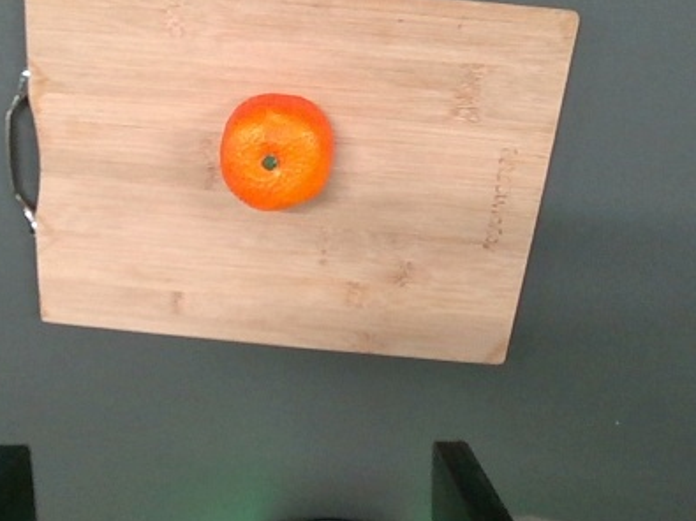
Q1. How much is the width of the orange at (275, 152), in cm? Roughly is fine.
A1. about 6 cm

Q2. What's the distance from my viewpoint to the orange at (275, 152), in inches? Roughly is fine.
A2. about 15 in

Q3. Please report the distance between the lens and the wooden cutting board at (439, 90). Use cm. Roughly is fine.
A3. about 42 cm

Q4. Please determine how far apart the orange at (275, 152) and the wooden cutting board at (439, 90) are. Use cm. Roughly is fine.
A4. about 11 cm

